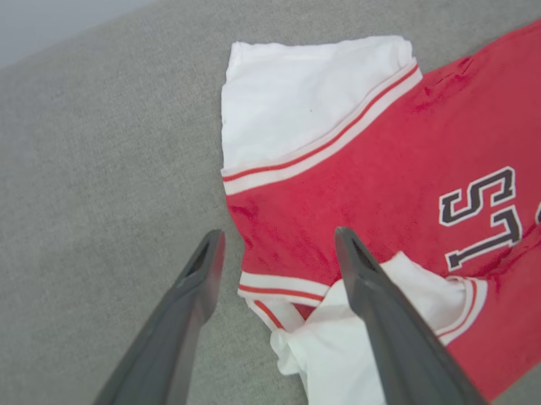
The photo places point 97,128 at a depth of 24 centimetres.
The depth of point 291,277 exceeds that of point 137,369 by 14 centimetres.
The estimated depth of point 448,67 from the camera is 22 centimetres.
From point 291,277 to point 438,89 it is 19 centimetres.
The distance from the camera to point 496,60 is 22 centimetres.
